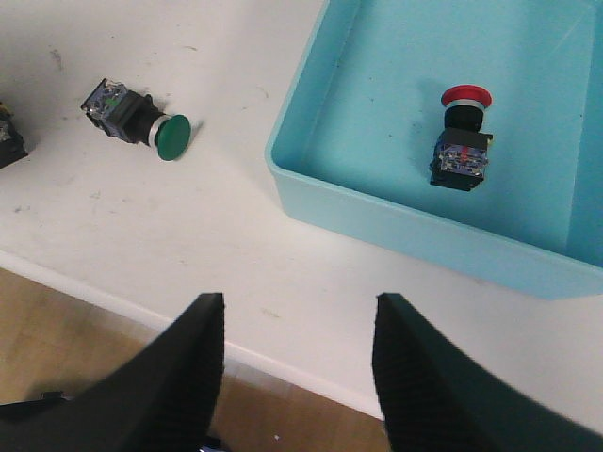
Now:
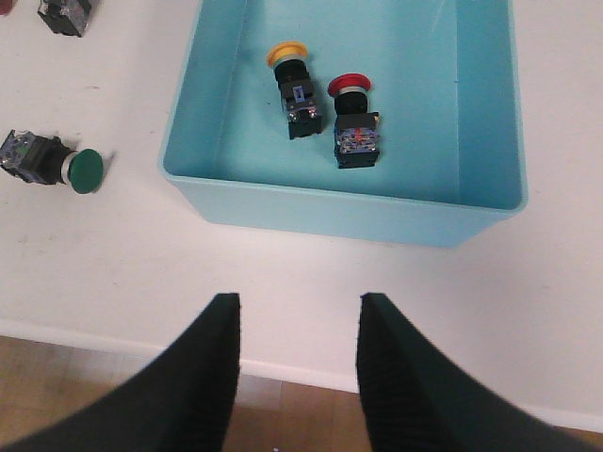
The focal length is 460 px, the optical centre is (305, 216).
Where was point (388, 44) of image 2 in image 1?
[512, 60]
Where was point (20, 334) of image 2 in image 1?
[77, 294]
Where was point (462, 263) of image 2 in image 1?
[554, 318]
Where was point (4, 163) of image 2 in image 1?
[90, 112]
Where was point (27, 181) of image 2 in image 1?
[110, 134]
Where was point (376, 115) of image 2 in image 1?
[490, 138]
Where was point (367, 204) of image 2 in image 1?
[485, 243]
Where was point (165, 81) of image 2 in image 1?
[266, 56]
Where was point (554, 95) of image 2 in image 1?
out of view
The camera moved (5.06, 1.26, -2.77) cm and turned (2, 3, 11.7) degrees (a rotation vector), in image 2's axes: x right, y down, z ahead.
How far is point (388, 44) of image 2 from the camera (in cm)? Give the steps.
Same point in image 1: (512, 60)
Lens distortion: small
With the camera's turn undone = (512, 60) rotated by (-2, -3, -11.7) degrees = (449, 46)
Parallax in x = 449 − 388 = 61 px
Pixels from centre = 449 − 305 = 144 px
Depth = (focal length × move right − pixels from centre × move ahead) / parallax = (460 × 5.06 − 144 × (-2.77)) / 61 = (2327.6 − (-398.88)) / 61 = 2726.48 / 61 = 44.7 cm
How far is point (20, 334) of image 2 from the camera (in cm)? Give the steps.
Same point in image 1: (77, 294)
Lens distortion: small
With the camera's turn undone = (77, 294) rotated by (-2, -3, -11.7) degrees = (67, 362)
Parallax in x = 67 − 20 = 47 px
Pixels from centre = 67 − 305 = -238 px
Depth = (focal length × move right − pixels from centre × move ahead) / parallax = (460 × 5.06 − (-238) × (-2.77)) / 47 = (2327.6 − 659.26) / 47 = 1668.34 / 47 = 35.5 cm
